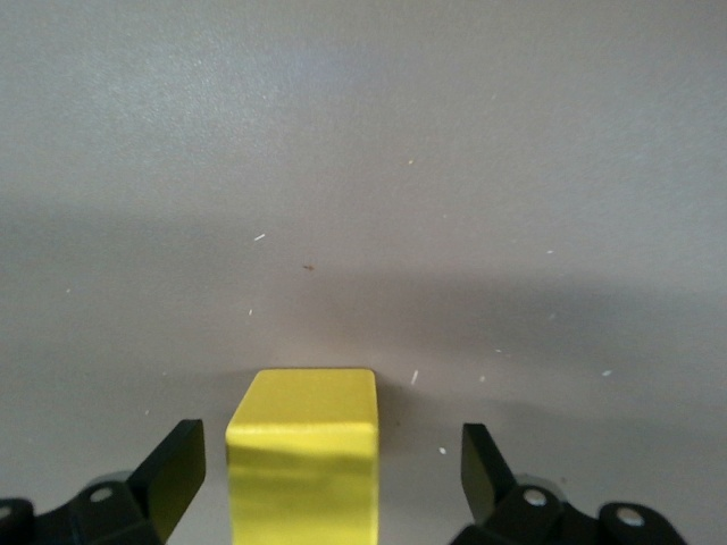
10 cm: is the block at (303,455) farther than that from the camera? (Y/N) Y
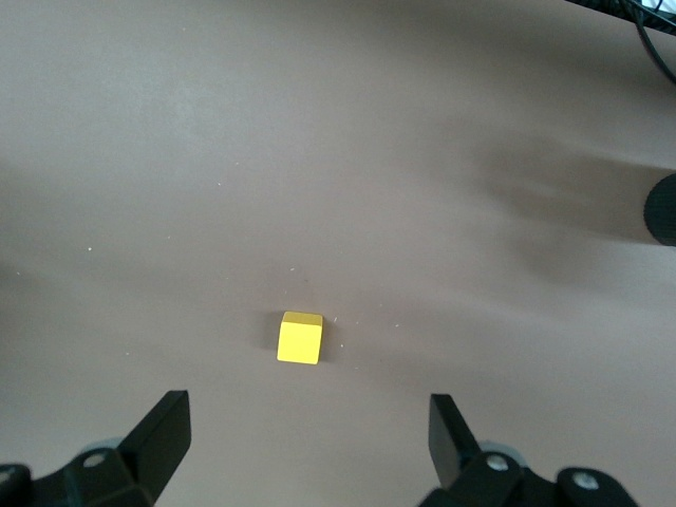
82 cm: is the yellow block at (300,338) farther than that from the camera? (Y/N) N
